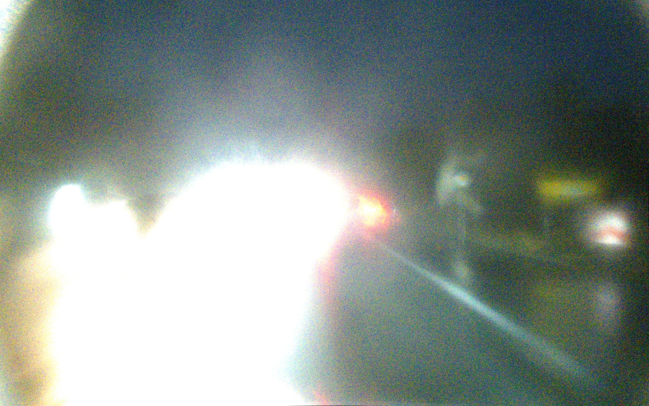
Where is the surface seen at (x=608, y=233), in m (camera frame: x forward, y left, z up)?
(13.33, -6.80, -0.80)

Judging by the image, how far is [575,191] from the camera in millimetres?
18313

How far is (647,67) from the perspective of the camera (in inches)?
506

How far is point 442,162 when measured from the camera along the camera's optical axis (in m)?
27.2

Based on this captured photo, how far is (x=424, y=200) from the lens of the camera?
89.8 feet

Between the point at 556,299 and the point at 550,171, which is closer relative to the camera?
the point at 556,299

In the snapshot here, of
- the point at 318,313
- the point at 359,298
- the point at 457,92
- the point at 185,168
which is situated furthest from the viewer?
the point at 457,92

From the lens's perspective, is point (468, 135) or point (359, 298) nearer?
point (359, 298)

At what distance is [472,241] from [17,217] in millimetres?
21631

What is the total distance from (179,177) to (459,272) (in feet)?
60.9

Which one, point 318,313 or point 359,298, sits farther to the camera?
point 359,298

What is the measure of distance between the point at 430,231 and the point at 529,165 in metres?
9.39

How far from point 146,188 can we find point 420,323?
689 centimetres

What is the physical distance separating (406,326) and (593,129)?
14310 mm

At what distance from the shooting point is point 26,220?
25.6m

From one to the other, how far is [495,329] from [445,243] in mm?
20508

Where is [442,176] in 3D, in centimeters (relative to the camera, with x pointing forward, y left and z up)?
(2723, -561, 111)

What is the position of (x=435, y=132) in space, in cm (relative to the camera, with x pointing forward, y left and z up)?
(2707, -525, 318)

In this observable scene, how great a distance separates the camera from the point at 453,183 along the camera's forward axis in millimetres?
27152

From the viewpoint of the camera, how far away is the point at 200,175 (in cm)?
1192

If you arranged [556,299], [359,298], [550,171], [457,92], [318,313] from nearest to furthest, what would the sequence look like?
[318,313] → [359,298] → [556,299] → [550,171] → [457,92]

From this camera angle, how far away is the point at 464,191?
27.0m

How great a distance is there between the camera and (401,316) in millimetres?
7345
